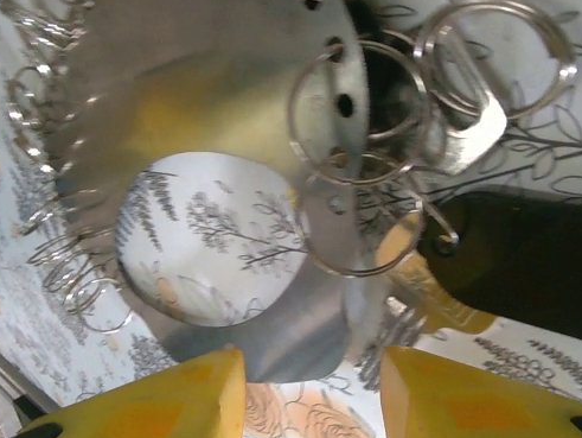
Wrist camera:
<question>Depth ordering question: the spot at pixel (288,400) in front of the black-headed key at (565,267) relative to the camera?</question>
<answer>No</answer>
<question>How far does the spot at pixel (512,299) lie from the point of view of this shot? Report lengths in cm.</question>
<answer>Approximately 8.0 cm</answer>
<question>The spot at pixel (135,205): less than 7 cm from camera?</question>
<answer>No</answer>
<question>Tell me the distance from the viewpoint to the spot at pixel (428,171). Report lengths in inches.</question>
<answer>Approximately 3.2 in</answer>
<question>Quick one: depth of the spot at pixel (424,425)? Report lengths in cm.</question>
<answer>Approximately 6.4 cm</answer>
